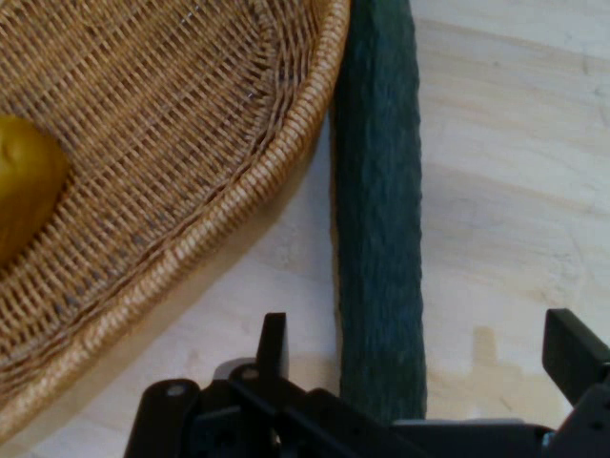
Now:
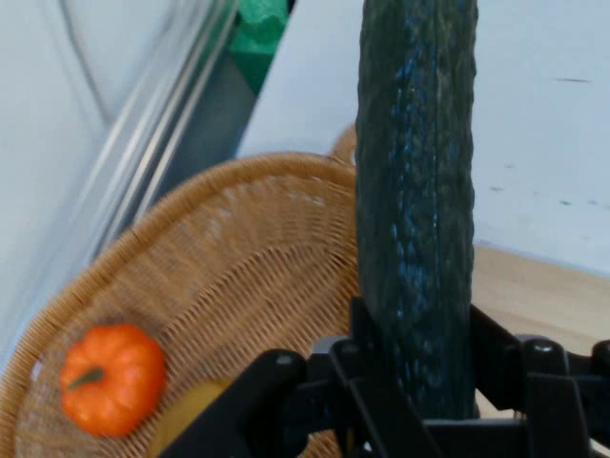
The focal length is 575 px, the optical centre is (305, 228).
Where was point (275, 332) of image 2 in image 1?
[99, 68]
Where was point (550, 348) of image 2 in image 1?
on the gripper
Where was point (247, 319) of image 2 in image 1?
[54, 52]
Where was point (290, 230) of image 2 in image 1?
out of view
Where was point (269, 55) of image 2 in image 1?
out of view
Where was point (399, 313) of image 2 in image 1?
moved
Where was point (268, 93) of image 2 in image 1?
out of view
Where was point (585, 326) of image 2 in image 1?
[533, 33]
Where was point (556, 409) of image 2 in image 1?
on the gripper
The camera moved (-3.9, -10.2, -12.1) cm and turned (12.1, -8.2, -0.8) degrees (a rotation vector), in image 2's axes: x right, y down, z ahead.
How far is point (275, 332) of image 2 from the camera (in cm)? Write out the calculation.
Same point in image 1: (99, 68)
Lens distortion: small
With the camera's turn undone = (99, 68) rotated by (-12.1, 8.2, 0.8) degrees = (195, 195)
Disparity in y = 195 - 332 = -137 px
Pixels from centre = 195 - 228 = -33 px
Depth = (focal length * move down - pixels from centre * move ahead) / disparity = (575 * (-10.2) - (-33) * (-12.1)) / (-137) = (-5865 - 399.3) / (-137) = -6264.3 / (-137) = 45.7 cm
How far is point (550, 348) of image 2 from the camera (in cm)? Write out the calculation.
Same point in image 1: it moves with the camera, so can't triangulate
Depth by eye ≈ 13.2 cm
